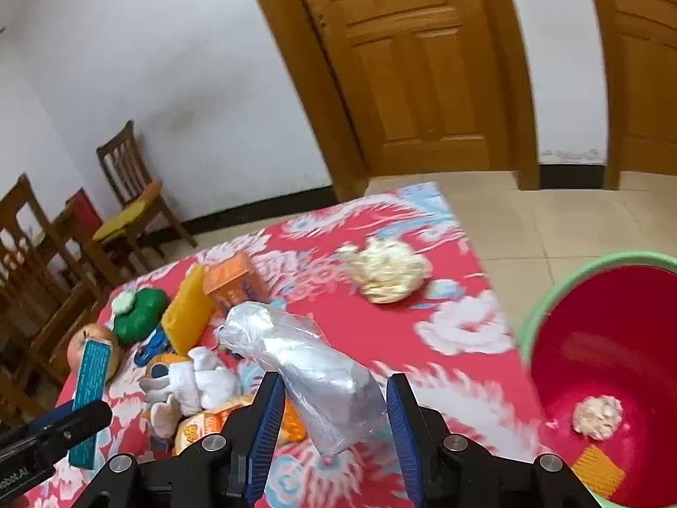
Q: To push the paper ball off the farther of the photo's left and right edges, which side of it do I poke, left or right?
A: right
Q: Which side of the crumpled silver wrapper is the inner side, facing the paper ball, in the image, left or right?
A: right
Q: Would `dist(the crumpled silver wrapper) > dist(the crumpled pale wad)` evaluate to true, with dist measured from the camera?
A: no
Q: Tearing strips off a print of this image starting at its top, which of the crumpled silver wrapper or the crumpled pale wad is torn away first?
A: the crumpled pale wad
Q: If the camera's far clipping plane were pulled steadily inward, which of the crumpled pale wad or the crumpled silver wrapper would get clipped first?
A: the crumpled pale wad
